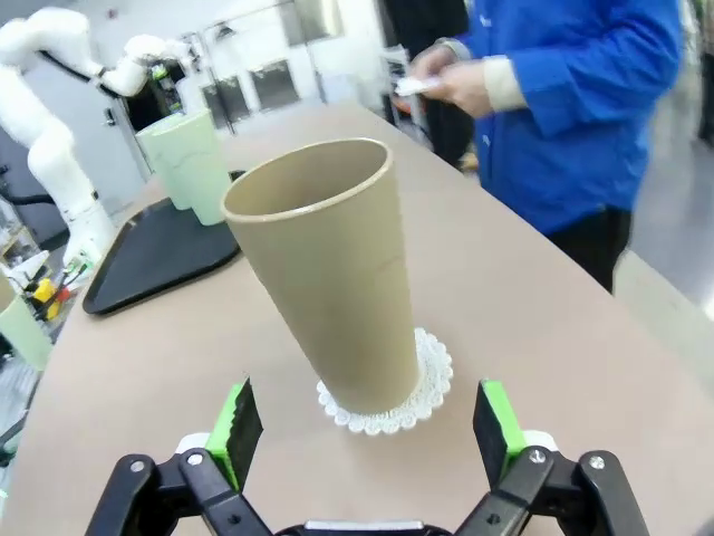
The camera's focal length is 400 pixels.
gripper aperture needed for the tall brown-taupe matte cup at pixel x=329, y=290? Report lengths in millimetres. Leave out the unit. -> 71
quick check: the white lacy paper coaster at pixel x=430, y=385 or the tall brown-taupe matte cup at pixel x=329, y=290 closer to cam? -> tall brown-taupe matte cup
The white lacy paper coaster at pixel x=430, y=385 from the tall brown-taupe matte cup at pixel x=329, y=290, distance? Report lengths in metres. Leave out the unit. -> 0.123
